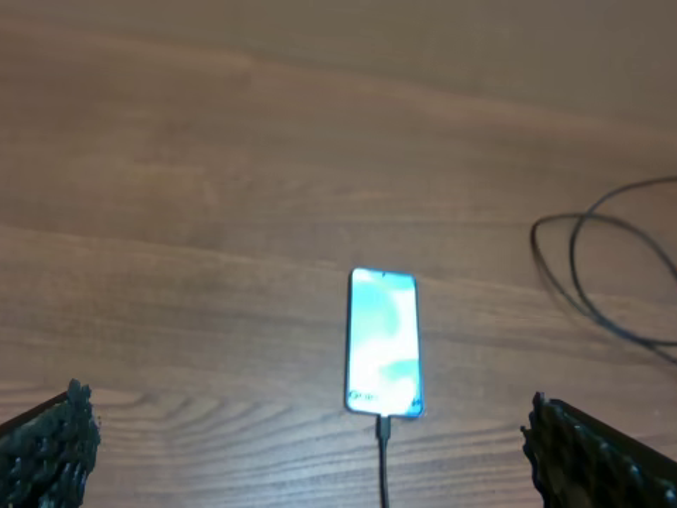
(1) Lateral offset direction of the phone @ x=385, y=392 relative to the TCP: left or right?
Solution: right
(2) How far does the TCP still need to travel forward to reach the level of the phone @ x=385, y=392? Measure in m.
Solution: 0.267
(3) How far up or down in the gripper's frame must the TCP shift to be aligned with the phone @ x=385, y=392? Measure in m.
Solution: 0.241 down
